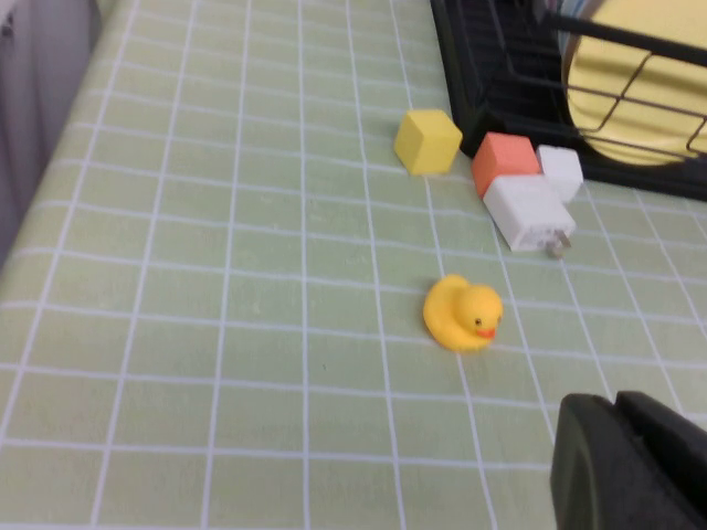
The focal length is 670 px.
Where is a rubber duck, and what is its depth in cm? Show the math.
Pixel: (463, 315)
Endpoints: (424, 301), (496, 327)
Span in pixels = √((496 - 424)² + (327 - 301)²) = 77 px
Actual span ≈ 4.8 cm
Depth = focal length × actual span / span in pixels = 670 × 4.8 / 77 = 41.8 cm
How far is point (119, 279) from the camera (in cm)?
37.6
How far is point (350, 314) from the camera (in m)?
0.404
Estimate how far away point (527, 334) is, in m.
0.432
